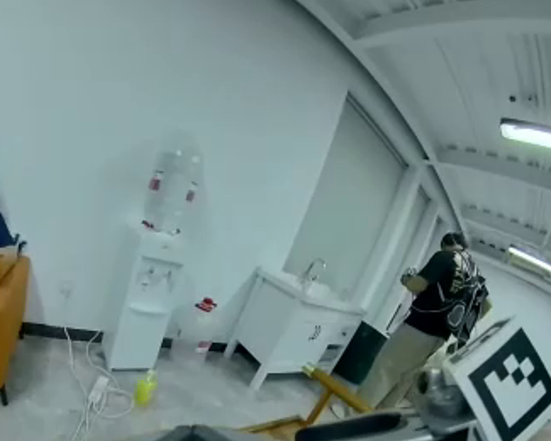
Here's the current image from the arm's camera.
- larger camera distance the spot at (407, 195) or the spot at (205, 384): the spot at (407, 195)
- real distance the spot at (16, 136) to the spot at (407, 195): 3560 mm
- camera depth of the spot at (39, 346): 890 mm
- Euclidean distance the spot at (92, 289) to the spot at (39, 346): 479 mm
